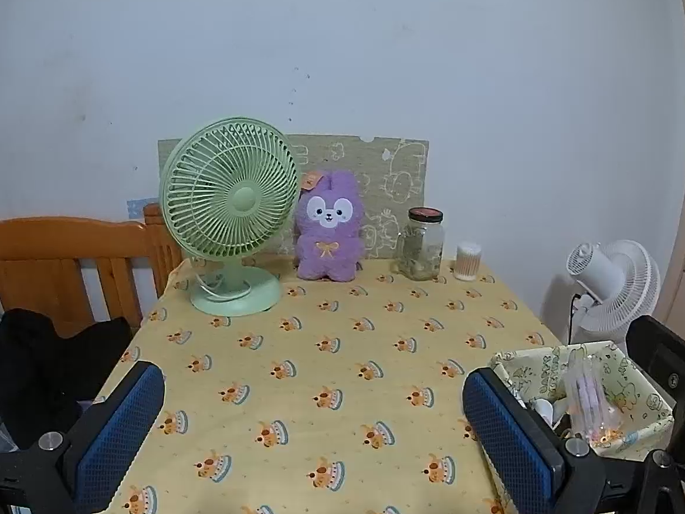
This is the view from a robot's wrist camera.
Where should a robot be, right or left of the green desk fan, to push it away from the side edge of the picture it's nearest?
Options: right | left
left

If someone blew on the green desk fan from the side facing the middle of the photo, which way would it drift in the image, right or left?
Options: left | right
left

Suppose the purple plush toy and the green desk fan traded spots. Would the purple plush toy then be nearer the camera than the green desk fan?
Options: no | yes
yes

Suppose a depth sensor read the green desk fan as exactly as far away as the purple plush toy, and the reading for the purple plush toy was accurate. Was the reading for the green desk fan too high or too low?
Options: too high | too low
too high

